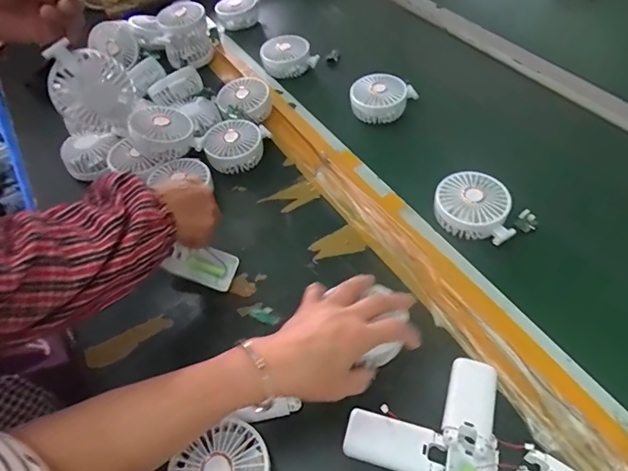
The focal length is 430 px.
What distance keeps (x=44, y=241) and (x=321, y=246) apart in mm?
343

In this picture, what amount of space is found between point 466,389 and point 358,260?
202 millimetres

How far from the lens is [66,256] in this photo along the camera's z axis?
0.323 m

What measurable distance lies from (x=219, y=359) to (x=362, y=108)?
0.486 metres

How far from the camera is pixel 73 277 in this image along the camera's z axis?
0.324 m

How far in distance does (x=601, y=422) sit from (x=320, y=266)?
335 millimetres

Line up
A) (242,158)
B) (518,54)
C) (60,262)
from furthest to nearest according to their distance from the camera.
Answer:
(518,54)
(242,158)
(60,262)

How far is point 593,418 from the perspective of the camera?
40.4 cm

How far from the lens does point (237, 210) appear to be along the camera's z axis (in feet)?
2.063

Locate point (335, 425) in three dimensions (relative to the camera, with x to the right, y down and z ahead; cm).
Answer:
(2.1, 18.9, 43.2)

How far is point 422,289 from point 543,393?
6.33 inches

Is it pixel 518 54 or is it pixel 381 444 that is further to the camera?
pixel 518 54

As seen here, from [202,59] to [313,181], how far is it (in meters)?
0.403

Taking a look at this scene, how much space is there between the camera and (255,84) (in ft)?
2.459

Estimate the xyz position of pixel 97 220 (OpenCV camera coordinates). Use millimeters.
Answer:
(-181, -13, 362)

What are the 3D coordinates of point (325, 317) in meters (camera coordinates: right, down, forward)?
(0.010, 0.071, 0.373)

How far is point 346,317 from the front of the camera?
36.7cm

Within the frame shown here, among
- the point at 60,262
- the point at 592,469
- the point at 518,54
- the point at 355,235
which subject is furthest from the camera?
the point at 518,54

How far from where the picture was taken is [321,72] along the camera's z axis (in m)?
0.826

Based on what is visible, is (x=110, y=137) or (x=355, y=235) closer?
(x=355, y=235)

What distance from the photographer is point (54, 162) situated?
2.749 feet

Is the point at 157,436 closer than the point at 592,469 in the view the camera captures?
Yes

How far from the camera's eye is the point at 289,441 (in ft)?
1.423
